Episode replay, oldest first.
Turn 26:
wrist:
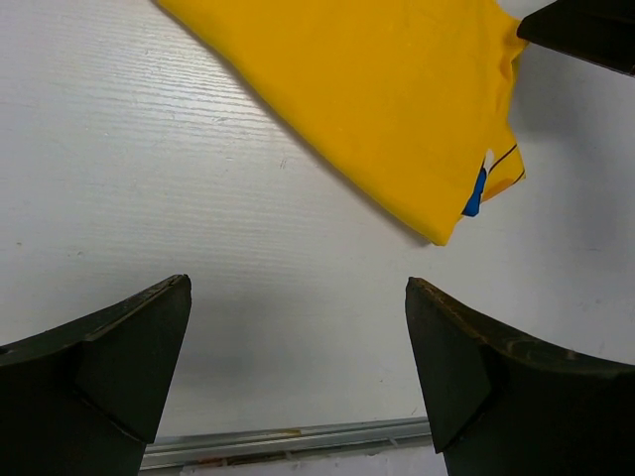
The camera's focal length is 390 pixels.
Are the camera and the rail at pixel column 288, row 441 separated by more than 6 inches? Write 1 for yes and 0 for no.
1
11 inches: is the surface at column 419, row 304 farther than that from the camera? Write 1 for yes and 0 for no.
0
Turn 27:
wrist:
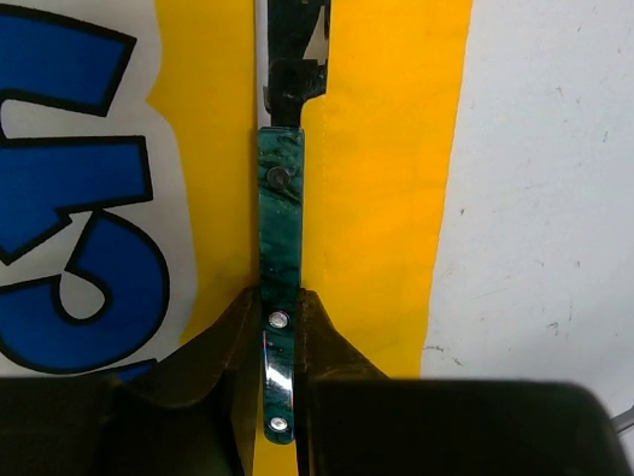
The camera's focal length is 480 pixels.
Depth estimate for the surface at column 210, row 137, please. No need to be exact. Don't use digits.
Five inches.
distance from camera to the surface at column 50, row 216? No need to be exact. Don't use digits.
Four inches.
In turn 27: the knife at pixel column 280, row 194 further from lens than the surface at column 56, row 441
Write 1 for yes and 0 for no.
1
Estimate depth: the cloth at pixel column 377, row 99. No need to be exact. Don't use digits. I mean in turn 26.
Ten inches.
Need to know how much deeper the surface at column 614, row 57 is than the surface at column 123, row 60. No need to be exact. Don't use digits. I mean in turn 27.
Three inches.
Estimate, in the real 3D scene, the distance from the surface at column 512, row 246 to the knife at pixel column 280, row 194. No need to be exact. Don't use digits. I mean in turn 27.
Five inches.
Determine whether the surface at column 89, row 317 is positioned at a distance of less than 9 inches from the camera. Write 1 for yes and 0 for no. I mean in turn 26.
1
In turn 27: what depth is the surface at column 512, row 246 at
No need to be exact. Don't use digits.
Eight inches.
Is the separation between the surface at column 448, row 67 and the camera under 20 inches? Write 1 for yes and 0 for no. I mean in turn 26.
1
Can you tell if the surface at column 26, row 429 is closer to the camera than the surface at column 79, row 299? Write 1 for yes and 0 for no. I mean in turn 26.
1
